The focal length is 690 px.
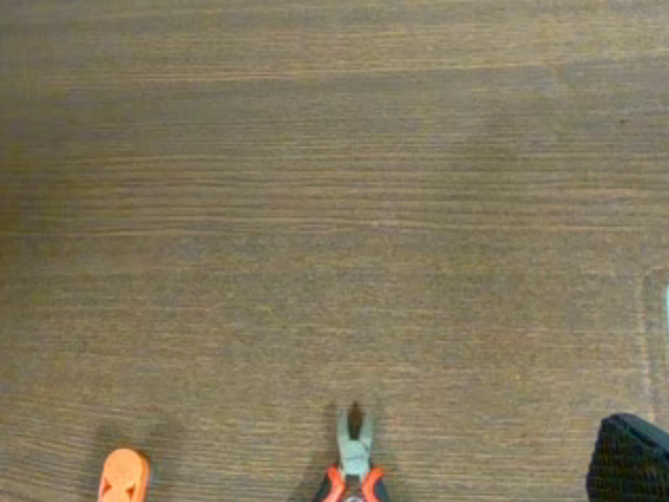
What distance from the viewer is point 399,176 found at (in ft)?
1.28

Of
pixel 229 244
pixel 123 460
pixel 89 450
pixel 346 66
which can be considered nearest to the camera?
pixel 123 460

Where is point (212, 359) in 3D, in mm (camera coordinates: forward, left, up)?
(362, 65, -56)

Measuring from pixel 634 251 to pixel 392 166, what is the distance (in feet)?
0.43

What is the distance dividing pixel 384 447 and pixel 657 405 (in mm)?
125

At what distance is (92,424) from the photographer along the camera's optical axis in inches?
14.00

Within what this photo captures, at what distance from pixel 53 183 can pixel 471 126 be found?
0.26 metres

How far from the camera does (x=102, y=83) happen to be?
443 mm

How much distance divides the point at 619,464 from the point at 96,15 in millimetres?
468

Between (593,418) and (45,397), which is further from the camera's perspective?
(45,397)

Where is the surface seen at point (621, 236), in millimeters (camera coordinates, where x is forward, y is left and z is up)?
(361, -144, 8)

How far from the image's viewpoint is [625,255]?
1.172 feet

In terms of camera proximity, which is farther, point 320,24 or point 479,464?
point 320,24

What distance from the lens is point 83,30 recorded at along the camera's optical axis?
1.520 ft

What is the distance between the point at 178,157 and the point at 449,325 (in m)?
0.19

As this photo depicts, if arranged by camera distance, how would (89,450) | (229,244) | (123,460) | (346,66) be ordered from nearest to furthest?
(123,460)
(89,450)
(229,244)
(346,66)

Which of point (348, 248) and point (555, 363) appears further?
point (348, 248)

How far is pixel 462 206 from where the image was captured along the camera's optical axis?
0.38m

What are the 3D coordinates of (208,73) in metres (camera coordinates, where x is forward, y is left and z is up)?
(0.435, 0.082, 0.115)

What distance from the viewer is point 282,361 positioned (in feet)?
1.17

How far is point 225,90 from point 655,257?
0.855ft

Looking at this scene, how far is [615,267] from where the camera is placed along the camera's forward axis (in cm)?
35.5

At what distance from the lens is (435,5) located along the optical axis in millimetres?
432
